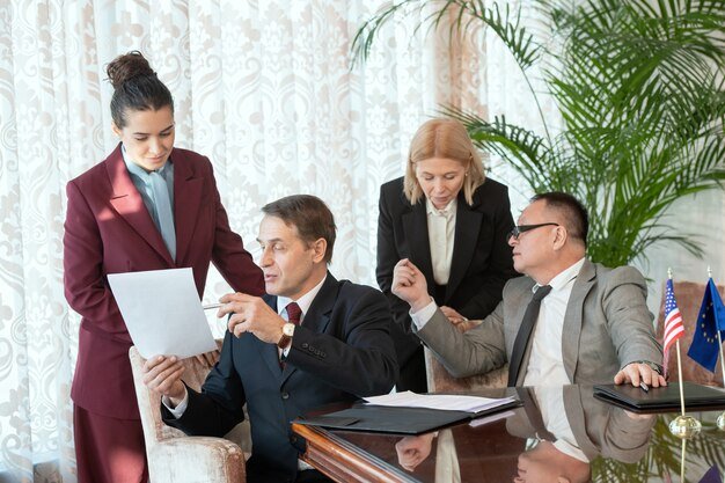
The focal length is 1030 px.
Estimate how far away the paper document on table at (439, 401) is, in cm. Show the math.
Opposite edges: (363, 398), (503, 405)
True size ≈ 34.4 cm
Apparent size = √((503 − 363)² + (405 − 398)²) = 140 px
Depth = focal length × true size ÷ apparent size = 1030 × 34.4 ÷ 140 = 253.1 cm
